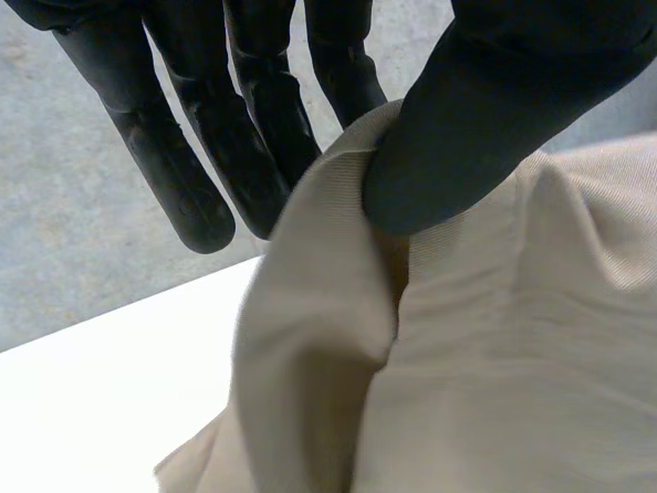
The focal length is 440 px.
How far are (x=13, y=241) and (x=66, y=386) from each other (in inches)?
10.70

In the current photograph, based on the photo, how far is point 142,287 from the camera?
73.9 cm

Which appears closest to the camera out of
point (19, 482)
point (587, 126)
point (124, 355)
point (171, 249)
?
point (19, 482)

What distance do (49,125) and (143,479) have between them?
0.533 m

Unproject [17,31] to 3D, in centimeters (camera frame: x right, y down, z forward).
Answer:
(-43.3, -29.9, 59.0)

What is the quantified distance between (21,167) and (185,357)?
1.286 feet

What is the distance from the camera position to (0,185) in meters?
0.624

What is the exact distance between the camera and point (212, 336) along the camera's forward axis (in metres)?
0.554

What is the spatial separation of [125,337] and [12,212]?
10.22 inches

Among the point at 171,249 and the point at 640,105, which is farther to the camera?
the point at 640,105

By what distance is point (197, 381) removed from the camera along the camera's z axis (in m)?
0.467

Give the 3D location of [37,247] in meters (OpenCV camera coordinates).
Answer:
(-0.452, 0.001, 0.661)

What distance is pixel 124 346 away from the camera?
585 mm

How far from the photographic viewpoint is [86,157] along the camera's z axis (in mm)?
660

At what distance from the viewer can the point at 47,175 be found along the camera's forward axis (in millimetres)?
645

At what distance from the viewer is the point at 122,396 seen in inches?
18.56

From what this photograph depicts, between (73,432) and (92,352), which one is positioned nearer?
(73,432)

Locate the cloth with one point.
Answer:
(499, 350)
